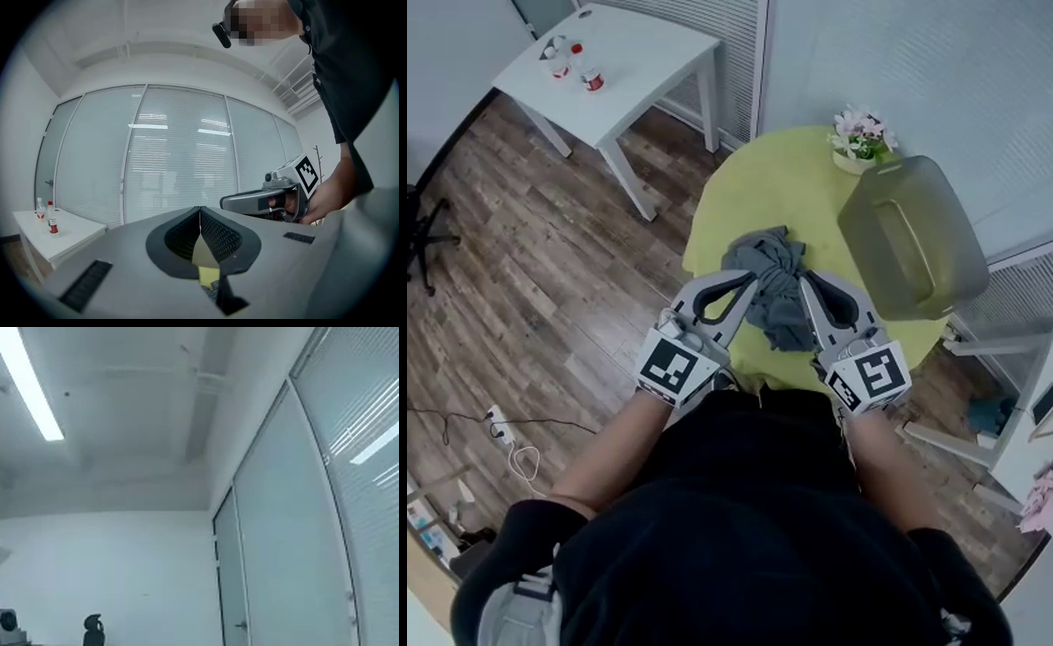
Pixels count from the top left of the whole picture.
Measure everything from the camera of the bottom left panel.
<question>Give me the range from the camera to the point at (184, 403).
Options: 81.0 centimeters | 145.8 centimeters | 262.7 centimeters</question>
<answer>262.7 centimeters</answer>
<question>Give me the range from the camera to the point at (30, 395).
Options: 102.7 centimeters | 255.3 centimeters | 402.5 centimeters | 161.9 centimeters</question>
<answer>161.9 centimeters</answer>
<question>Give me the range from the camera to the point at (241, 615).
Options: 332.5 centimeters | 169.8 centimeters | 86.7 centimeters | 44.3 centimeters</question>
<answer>169.8 centimeters</answer>
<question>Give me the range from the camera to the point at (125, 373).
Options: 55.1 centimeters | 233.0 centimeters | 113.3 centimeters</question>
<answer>233.0 centimeters</answer>
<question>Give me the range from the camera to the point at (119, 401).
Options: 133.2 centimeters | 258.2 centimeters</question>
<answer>258.2 centimeters</answer>
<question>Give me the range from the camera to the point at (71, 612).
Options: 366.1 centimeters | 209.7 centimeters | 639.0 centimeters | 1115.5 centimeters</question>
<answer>209.7 centimeters</answer>
